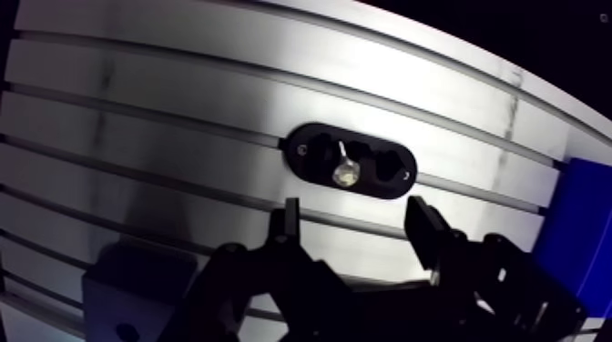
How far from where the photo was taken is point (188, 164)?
0.263 meters

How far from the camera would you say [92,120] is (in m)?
0.252

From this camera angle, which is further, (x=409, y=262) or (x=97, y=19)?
(x=409, y=262)

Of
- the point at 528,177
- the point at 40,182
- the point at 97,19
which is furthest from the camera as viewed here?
the point at 528,177

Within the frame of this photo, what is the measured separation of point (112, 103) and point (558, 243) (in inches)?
16.94

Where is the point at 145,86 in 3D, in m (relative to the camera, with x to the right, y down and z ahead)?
(-0.115, -0.068, 0.250)

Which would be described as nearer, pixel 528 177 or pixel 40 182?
pixel 40 182

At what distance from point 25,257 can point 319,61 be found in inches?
13.33

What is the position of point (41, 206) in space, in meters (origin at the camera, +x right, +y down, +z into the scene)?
(-0.235, 0.030, 0.264)

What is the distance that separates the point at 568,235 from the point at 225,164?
326 millimetres

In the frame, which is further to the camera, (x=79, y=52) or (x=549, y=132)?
(x=549, y=132)

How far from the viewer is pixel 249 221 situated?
0.275 m

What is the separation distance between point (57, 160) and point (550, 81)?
18.24 inches

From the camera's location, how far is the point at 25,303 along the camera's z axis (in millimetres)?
278

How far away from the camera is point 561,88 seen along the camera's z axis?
0.265m

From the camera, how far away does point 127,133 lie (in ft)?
0.840

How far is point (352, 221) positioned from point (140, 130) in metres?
0.187

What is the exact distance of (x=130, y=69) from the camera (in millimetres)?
246

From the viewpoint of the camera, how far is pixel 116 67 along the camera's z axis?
24.5 cm

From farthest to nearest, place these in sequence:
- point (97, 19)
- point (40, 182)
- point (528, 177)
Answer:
point (528, 177), point (40, 182), point (97, 19)

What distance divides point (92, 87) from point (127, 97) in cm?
3.5

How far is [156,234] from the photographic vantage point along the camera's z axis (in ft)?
0.902

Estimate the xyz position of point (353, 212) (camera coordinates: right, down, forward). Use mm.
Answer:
(49, 30, 277)
